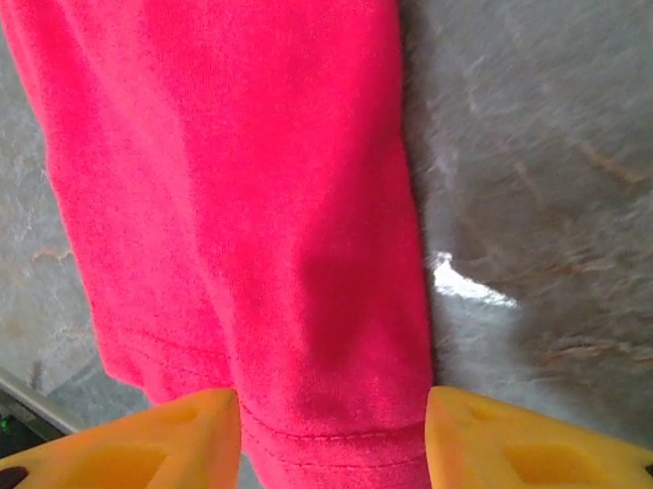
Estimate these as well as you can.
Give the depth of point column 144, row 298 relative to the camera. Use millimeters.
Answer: 163 mm.
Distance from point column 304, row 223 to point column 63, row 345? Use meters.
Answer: 0.238 m.
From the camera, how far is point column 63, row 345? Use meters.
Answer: 0.287 m.
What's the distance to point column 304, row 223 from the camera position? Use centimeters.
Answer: 10.5 cm.
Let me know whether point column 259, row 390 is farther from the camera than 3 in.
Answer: Yes.
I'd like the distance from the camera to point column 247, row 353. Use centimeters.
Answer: 12.2 cm.
